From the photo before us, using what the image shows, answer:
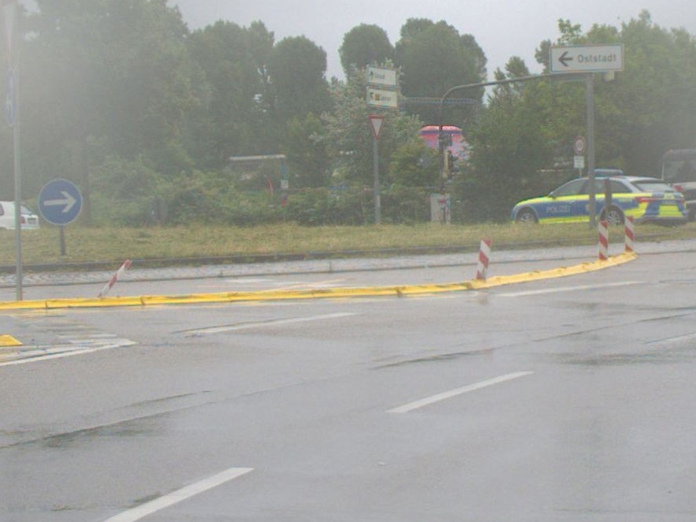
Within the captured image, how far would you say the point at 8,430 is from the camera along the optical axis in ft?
69.1

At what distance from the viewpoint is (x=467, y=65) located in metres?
45.9

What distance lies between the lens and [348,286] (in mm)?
31011

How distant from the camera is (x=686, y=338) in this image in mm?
45415
